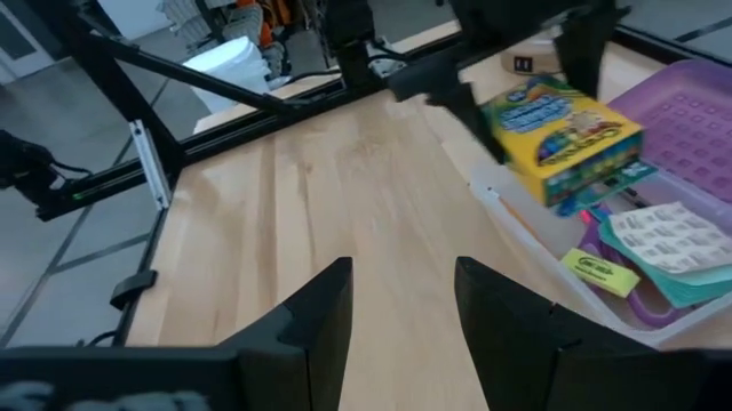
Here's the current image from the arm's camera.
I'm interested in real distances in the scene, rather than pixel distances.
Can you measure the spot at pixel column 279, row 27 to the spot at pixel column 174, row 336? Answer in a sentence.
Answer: The distance from the spot at pixel column 279, row 27 to the spot at pixel column 174, row 336 is 366.6 centimeters.
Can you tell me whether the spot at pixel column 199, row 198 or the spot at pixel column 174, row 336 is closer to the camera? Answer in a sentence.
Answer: Of the spot at pixel column 174, row 336 and the spot at pixel column 199, row 198, the one nearer the lens is the spot at pixel column 174, row 336.
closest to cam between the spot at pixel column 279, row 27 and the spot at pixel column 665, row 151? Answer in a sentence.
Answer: Comparing the spot at pixel column 279, row 27 and the spot at pixel column 665, row 151, the smaller distance from the camera belongs to the spot at pixel column 665, row 151.
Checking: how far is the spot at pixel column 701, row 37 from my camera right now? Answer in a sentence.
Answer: The picture puts the spot at pixel column 701, row 37 at a depth of 183.9 centimeters.
